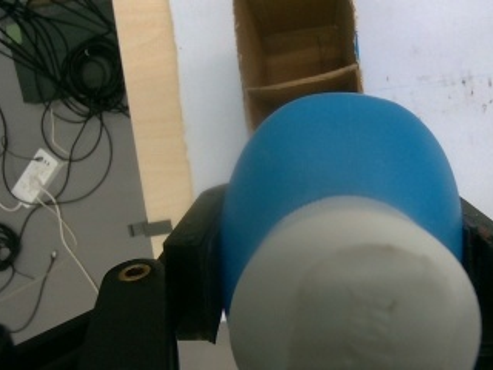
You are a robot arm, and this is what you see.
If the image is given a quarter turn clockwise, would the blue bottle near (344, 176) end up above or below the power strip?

Below

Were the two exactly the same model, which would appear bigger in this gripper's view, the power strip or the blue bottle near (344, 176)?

The blue bottle

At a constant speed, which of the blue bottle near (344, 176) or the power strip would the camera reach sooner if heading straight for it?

The blue bottle

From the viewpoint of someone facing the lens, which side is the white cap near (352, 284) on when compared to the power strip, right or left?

Left

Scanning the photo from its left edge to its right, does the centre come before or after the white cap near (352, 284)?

Before

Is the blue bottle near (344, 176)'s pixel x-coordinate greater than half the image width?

Yes

